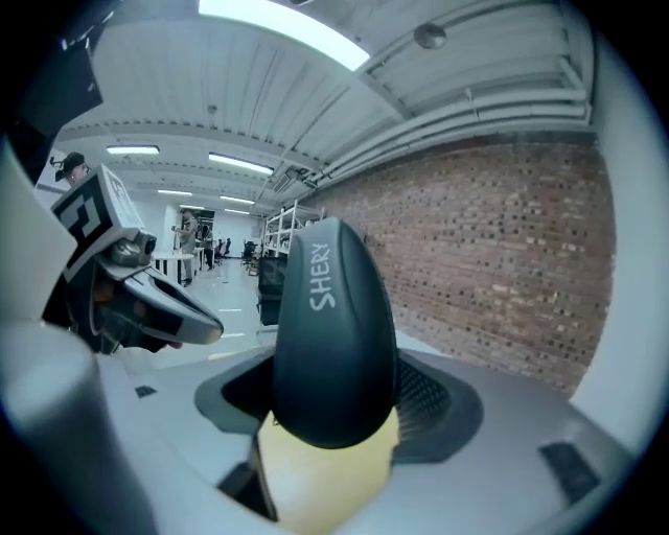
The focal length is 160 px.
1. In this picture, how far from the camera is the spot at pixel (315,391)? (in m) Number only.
0.08
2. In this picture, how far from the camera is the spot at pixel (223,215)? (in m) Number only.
4.30
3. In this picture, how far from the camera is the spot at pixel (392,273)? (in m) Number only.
1.80
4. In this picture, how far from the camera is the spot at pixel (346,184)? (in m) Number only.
2.55
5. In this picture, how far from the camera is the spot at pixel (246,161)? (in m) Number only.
2.10
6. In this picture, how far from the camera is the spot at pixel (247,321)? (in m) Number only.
2.01
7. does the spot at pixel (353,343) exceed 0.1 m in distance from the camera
No
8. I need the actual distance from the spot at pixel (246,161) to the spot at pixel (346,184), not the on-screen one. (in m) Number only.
1.77
